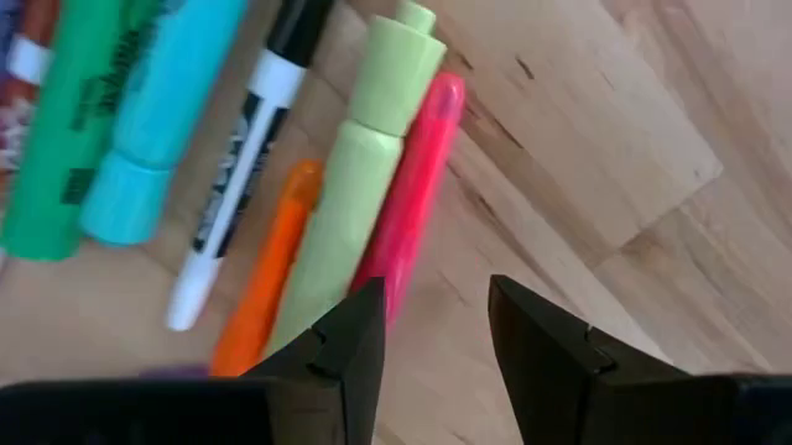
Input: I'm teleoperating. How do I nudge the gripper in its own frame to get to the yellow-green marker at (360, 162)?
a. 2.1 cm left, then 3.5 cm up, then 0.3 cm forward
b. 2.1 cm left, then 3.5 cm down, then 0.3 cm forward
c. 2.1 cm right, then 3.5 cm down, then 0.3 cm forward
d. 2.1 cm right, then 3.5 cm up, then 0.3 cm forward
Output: a
